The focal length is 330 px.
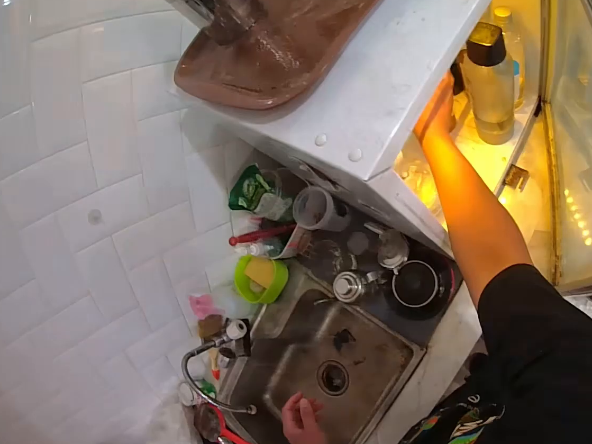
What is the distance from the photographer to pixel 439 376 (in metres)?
0.56

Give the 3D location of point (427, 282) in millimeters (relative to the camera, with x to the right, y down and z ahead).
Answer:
(253, 120, 592)

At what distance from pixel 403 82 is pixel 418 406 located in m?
0.63

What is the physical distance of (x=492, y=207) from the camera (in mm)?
340

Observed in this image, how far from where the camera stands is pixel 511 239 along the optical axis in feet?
1.02

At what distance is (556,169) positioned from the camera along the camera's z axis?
0.48 m

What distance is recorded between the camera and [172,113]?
57.0 cm

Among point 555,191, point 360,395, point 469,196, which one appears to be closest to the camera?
point 469,196

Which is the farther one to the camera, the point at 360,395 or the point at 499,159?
the point at 360,395

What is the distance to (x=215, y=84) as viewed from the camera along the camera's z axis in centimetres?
34.1

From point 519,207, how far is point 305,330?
2.130 feet

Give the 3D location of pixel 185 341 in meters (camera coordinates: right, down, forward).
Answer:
(-0.333, 0.330, 0.852)

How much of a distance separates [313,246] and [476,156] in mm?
412

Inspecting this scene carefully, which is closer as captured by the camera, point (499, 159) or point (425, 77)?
point (425, 77)

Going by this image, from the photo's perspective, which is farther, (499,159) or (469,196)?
(499,159)

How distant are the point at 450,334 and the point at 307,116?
52.2 centimetres

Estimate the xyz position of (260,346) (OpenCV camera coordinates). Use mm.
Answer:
(-116, 350, 887)

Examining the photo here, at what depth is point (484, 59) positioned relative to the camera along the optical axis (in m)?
0.37

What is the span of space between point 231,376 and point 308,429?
0.48 m

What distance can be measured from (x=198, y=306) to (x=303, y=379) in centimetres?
44.2

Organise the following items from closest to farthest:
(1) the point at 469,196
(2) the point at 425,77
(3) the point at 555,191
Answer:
(2) the point at 425,77 → (1) the point at 469,196 → (3) the point at 555,191

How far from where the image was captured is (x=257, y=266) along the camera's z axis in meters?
0.87

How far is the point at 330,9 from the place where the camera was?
0.28m
